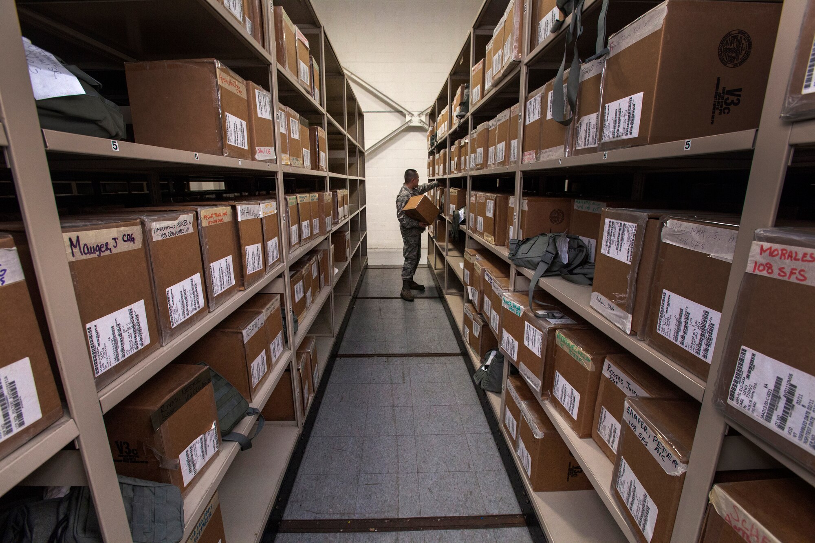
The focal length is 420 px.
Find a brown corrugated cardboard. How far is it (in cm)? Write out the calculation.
Location: (112, 293)
Edges: (99, 219), (125, 369)
Size in the image = √((125 - 99)² + (369 - 219)²) = 152 px
Real size ≈ 38.1 cm
Depth = focal length × real size / size in the image = 420 × 38.1 / 152 = 105.3 cm
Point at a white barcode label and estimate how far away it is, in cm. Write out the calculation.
Location: (636, 499)
Edges: (619, 458), (653, 535)
Size in the image = √((653 - 619)² + (535 - 458)²) = 84 px
Real size ≈ 23.9 cm
Depth = focal length × real size / size in the image = 420 × 23.9 / 84 = 119.5 cm
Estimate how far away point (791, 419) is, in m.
0.778
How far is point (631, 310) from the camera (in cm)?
125.9
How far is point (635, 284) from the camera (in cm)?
125.3
